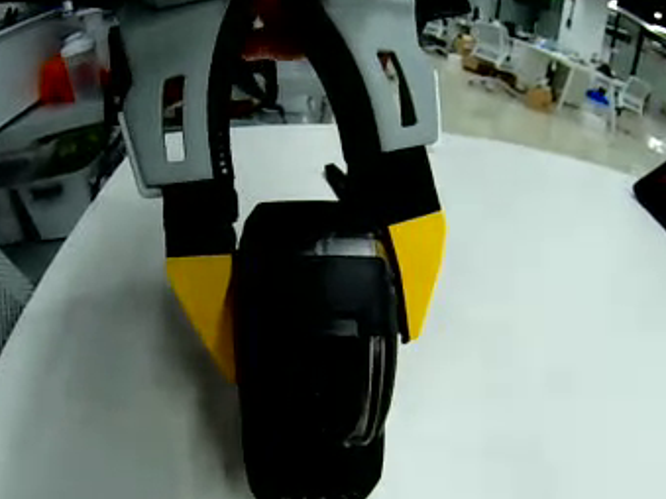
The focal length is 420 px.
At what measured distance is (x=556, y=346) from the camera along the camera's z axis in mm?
193

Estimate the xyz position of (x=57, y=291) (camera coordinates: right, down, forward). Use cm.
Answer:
(-16.1, 1.8, 20.6)

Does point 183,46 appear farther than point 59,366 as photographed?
No

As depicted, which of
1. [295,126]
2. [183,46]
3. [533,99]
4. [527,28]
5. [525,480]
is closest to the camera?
[183,46]

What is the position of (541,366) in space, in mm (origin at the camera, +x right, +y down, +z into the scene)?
(104, 53, 183)

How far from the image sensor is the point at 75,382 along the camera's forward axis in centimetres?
15.7

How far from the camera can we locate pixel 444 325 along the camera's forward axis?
20.0 cm

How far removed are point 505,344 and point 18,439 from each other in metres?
0.235

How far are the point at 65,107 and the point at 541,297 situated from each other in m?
1.185

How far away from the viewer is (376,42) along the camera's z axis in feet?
0.394

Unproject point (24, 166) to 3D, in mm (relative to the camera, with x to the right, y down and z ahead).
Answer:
(-1137, -382, 1246)

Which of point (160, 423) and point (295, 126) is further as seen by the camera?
point (295, 126)

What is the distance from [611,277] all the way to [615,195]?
0.178 m

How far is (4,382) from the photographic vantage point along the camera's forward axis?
0.151 meters

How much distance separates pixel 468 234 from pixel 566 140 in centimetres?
303.3

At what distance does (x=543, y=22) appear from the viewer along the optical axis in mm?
4245

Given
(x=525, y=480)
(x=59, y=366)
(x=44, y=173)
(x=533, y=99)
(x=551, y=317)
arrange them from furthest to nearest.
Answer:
(x=533, y=99), (x=44, y=173), (x=551, y=317), (x=59, y=366), (x=525, y=480)

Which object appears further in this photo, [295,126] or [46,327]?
[295,126]

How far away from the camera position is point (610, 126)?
3.320m

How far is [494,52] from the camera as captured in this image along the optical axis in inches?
142.76

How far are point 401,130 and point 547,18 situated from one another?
5.678 metres

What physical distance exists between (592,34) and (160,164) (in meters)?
5.517

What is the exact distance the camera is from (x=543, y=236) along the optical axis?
0.907 ft
